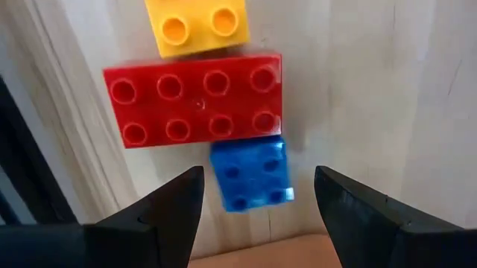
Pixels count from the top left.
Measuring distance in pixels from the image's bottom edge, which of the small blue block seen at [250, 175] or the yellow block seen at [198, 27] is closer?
the small blue block

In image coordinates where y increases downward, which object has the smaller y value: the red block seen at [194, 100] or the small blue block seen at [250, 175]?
the red block

